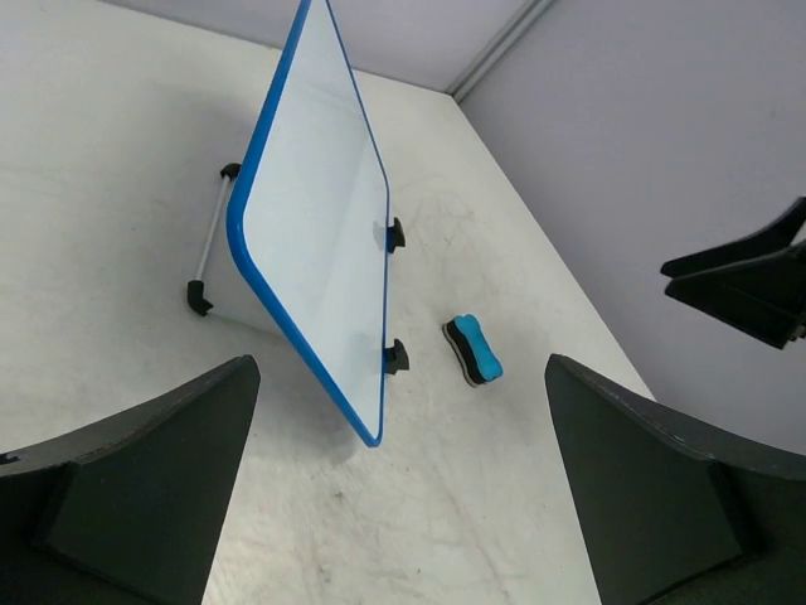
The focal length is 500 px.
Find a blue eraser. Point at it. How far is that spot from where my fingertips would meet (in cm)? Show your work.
Where the fingertips would meet: pixel (402, 367), depth ≈ 14.9 cm
Blue eraser: pixel (462, 333), depth ≈ 48.8 cm
Forward = object depth - fingertip depth = 48.8 - 14.9 = 33.9 cm
Right of the fingertips ≈ 5.6 cm
Down from the fingertips ≈ 0.5 cm
Distance = sqrt(forward^2 + right^2 + down^2) = sqrt(33.9^2 + 5.6^2 + 0.5^2) = 34.4 cm
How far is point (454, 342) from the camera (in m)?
0.493
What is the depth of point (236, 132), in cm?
45.2
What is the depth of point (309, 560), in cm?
29.4
